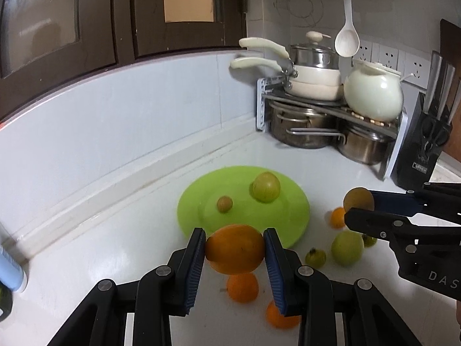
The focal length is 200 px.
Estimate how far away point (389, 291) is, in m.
0.19
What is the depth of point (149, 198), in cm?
38.5
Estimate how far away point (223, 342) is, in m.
0.18
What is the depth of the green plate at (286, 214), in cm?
34.9
